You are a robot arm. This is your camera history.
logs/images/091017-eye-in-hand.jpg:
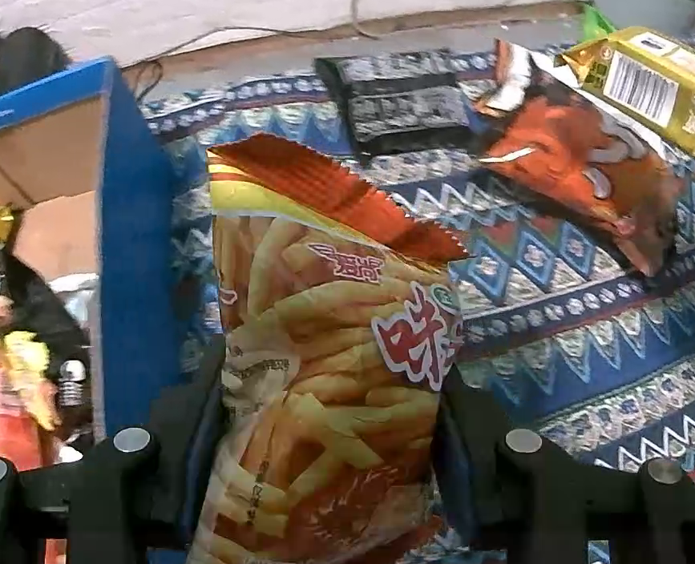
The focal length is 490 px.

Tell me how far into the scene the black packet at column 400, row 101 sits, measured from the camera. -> approx. 0.319 m
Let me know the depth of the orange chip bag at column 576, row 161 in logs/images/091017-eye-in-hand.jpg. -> approx. 0.261 m
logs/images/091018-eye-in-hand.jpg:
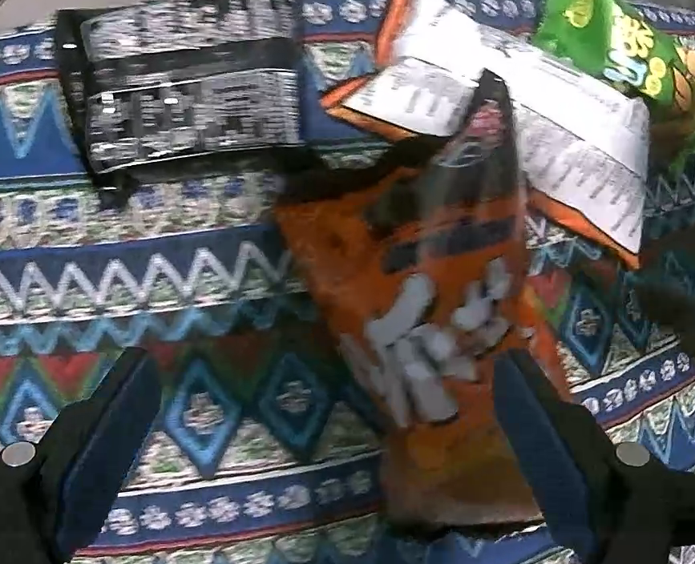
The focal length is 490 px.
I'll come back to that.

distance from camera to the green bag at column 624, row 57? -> approx. 0.178 m
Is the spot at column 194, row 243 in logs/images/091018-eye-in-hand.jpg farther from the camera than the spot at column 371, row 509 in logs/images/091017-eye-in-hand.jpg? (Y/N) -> Y
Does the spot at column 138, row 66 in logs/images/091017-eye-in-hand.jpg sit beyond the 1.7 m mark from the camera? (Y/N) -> N
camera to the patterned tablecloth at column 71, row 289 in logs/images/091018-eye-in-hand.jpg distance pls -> approx. 0.174 m
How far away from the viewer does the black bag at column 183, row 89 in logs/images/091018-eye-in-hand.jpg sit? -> approx. 0.164 m
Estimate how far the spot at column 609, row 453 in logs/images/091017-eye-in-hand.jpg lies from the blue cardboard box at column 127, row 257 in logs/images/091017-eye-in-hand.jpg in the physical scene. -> approx. 0.287 m
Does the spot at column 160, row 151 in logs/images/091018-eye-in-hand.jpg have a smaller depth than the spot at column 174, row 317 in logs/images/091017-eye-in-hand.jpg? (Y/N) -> Y
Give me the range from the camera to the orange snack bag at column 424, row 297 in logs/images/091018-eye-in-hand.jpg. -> approx. 0.135 m
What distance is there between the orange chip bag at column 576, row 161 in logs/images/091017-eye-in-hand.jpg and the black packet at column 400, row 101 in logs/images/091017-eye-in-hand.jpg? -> approx. 0.127 m
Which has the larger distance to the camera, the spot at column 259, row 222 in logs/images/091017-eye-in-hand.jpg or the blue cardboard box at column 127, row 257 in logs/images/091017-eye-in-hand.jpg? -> the blue cardboard box at column 127, row 257 in logs/images/091017-eye-in-hand.jpg
